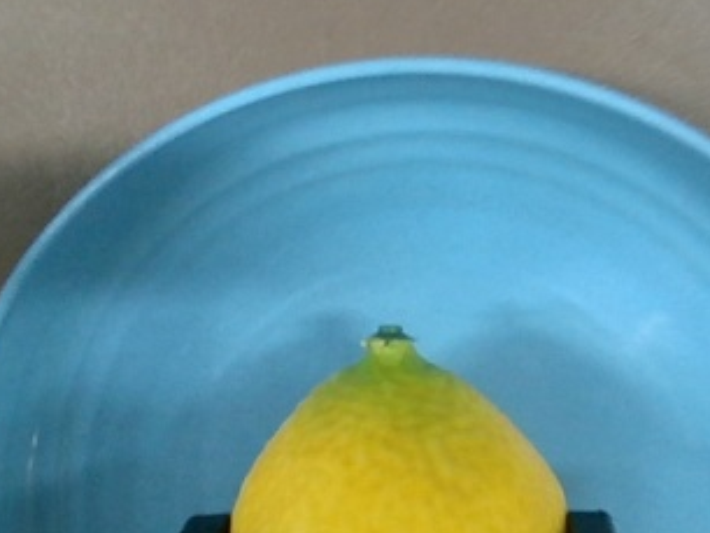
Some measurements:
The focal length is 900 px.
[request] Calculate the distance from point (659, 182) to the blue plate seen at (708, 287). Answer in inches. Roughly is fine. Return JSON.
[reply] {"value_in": 1}
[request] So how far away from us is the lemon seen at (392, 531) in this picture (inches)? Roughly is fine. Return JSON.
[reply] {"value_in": 5}
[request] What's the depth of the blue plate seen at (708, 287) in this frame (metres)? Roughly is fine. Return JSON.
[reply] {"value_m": 0.17}
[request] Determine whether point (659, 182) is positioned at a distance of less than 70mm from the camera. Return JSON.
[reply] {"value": false}
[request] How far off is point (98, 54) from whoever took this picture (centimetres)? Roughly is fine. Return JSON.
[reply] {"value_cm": 20}
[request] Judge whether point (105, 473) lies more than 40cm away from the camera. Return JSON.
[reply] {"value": false}
